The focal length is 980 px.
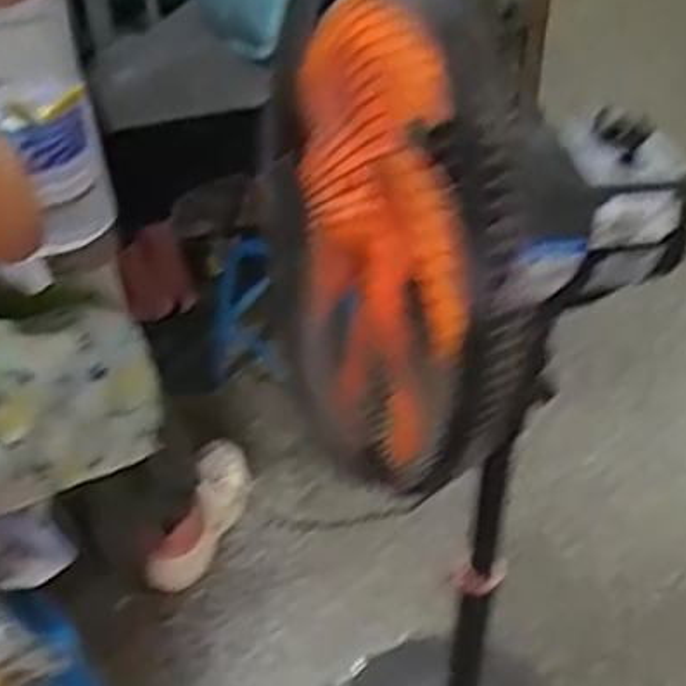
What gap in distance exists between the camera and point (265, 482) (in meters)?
1.713

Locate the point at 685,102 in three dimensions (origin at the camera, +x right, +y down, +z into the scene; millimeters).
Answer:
(631, -443, 1862)

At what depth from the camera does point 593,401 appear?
174.4 centimetres

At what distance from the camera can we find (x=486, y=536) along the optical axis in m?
0.946

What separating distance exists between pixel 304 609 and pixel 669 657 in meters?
0.545

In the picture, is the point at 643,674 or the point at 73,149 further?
the point at 643,674

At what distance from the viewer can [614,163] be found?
0.615m

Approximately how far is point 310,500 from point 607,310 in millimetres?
706

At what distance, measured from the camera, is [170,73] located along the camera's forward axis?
1.441 metres

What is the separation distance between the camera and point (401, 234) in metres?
0.534

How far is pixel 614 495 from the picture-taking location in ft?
5.366

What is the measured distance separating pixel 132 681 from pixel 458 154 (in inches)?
46.74

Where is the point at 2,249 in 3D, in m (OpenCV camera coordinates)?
(-0.271, -0.074, 0.771)

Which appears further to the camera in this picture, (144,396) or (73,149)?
(144,396)

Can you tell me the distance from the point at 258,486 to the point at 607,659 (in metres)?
0.638

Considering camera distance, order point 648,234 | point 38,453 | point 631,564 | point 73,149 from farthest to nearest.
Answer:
point 631,564
point 73,149
point 38,453
point 648,234

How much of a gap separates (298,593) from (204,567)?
159mm

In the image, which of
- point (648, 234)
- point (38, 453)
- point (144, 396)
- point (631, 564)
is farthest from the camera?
point (631, 564)

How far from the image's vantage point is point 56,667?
0.827m

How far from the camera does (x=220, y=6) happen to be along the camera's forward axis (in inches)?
53.99

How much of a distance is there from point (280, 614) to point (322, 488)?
0.258 meters

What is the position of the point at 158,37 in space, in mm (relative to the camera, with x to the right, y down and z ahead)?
(-276, -455, 1463)

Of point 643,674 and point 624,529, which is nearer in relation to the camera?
point 643,674
